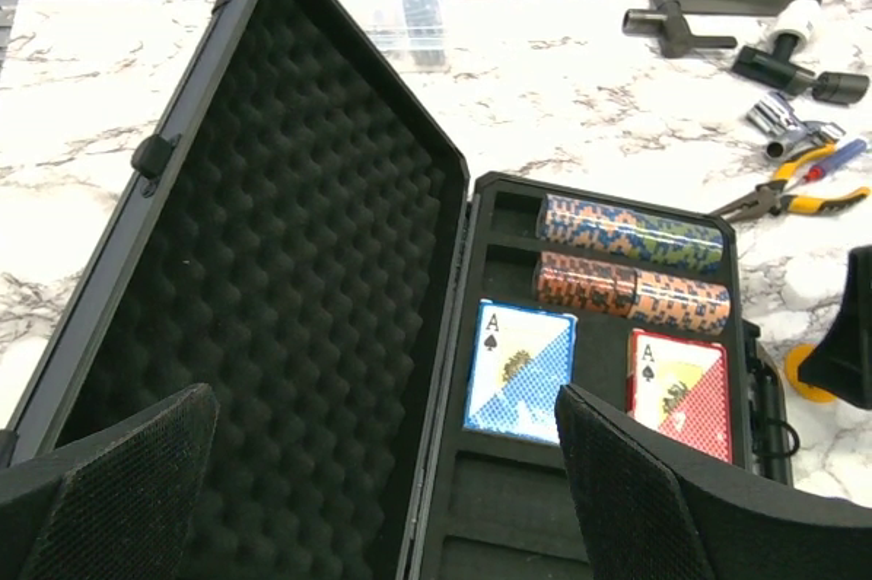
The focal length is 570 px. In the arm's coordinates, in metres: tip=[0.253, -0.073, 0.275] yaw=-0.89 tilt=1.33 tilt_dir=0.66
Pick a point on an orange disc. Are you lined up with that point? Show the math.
Orange disc: at (792, 362)
Going straight down, the gripper lands at: (371, 509)
Offset right in the picture ≈ 0.340 m
Offset up in the picture ≈ 0.125 m
Picture right, in the arm's axes = (cos(yaw), sin(yaw)) = (cos(-0.89), sin(-0.89)) = (0.629, -0.777)
Picture up, in the arm's axes = (-sin(yaw), cos(yaw)) = (0.777, 0.629)
Move = offset right × picture right + offset up × picture up = 0.340 × (0.629, -0.777) + 0.125 × (0.777, 0.629) = (0.311, -0.186) m
Goal = tip + move = (0.253, -0.073) + (0.311, -0.186) = (0.564, -0.259) m
Length of the move = √(0.311² + (-0.186)²) = 0.362 m
Lined up (within 0.02 m)? 0.362 ≥ 0.02, so no
